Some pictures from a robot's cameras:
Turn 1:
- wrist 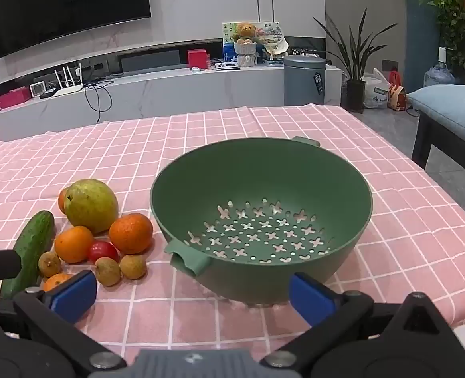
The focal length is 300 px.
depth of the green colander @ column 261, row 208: 34.8 centimeters
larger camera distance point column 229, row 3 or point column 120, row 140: Point column 229, row 3
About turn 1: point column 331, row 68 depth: 176.4 centimeters
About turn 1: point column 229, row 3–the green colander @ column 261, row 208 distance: 182.7 centimeters
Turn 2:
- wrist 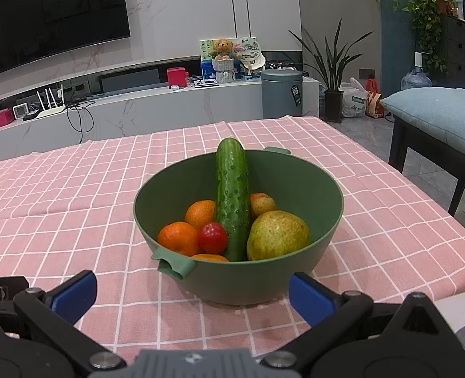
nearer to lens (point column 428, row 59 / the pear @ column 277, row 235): The pear @ column 277, row 235
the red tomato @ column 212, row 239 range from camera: 25.8 centimeters
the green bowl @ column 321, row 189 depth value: 29.7 centimeters
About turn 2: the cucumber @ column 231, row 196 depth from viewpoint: 29.6 centimeters
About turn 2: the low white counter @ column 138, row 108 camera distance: 170.8 centimeters
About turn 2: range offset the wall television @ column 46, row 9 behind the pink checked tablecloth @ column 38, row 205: 95.9 centimeters
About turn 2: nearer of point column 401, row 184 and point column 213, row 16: Point column 401, row 184
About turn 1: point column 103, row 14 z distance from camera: 150.9 centimeters
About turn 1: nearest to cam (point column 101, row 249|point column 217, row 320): Point column 217, row 320
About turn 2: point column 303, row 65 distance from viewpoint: 205.0 centimeters
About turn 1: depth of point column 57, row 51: 163.5 centimeters
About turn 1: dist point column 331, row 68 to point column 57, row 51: 183.4 centimeters
